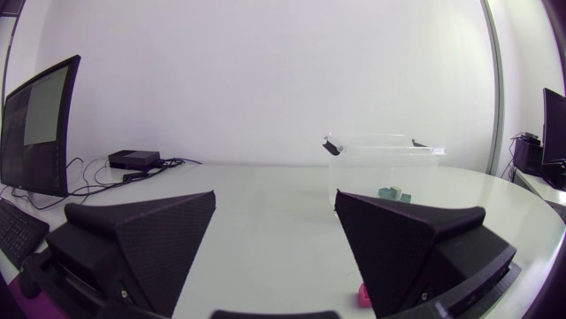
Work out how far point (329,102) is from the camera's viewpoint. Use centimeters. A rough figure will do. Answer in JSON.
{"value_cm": 76}
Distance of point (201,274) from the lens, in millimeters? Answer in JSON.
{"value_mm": 251}
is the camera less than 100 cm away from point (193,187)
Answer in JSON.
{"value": true}
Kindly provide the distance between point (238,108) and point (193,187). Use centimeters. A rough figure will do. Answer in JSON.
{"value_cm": 36}
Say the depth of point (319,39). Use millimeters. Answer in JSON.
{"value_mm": 708}
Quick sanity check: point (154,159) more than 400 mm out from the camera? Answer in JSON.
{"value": true}
